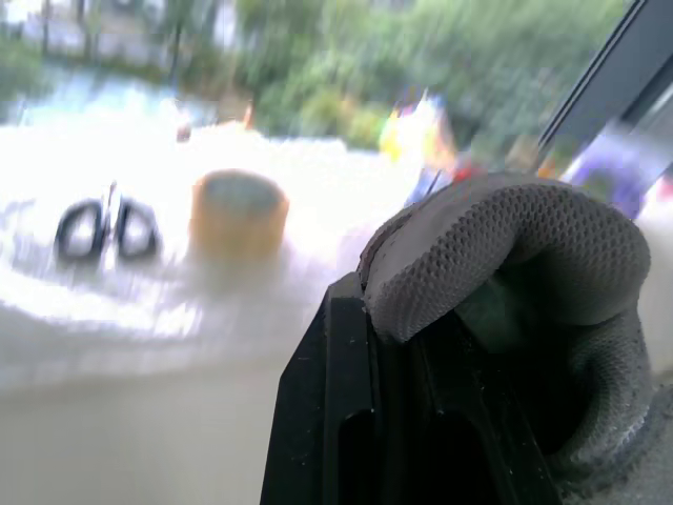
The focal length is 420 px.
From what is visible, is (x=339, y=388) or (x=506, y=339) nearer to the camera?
(x=339, y=388)

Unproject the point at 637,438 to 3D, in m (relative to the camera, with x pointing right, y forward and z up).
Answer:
(0.044, 0.061, -0.028)

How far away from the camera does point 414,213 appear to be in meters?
0.07

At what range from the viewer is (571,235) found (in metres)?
0.06

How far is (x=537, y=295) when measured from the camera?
73 millimetres

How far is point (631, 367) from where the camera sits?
6.4 centimetres

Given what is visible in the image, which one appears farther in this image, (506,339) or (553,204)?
(506,339)

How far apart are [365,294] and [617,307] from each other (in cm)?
4.0

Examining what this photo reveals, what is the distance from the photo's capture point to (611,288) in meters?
0.06

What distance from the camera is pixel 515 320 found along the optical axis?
0.270ft

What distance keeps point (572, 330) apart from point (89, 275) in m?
0.31

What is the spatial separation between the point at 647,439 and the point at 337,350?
0.05 meters

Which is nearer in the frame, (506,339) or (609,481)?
(609,481)

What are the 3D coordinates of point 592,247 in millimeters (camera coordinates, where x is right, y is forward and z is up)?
(37, 61, 0)

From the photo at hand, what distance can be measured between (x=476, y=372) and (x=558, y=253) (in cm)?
2.2

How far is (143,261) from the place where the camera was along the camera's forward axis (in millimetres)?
315

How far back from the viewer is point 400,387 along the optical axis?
0.206 feet

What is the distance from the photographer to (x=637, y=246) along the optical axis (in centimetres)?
6.1

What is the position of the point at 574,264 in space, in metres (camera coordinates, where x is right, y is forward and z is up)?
(0.035, 0.062, -0.002)
